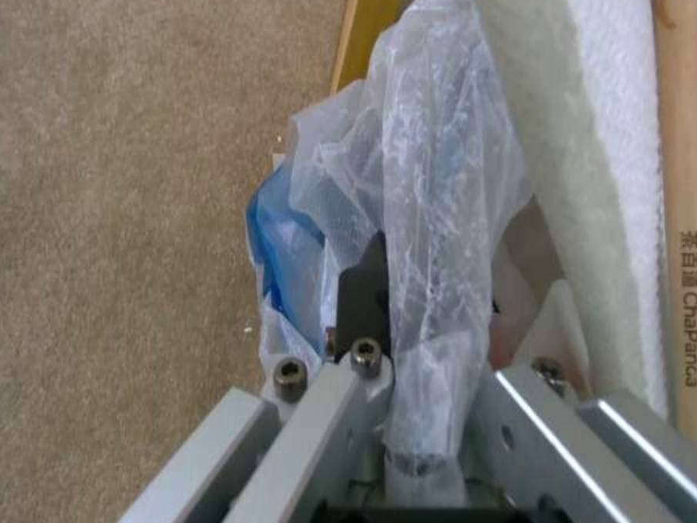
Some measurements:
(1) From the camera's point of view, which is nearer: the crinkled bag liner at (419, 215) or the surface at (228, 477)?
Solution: It's the surface at (228, 477).
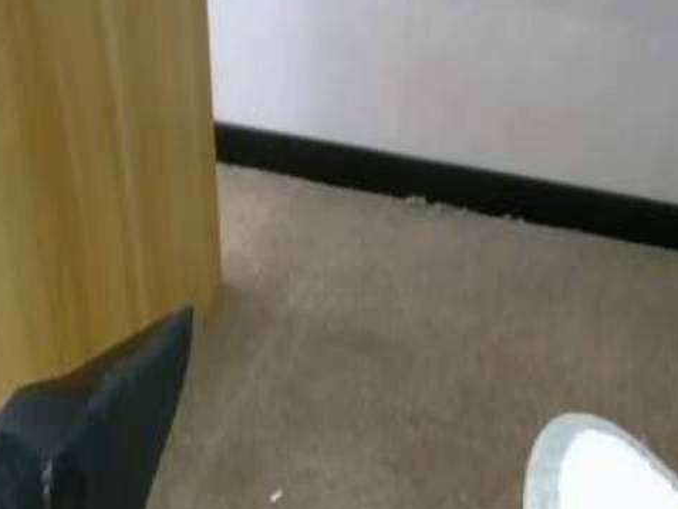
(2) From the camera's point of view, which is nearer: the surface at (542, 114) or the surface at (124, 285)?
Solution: It's the surface at (124, 285).
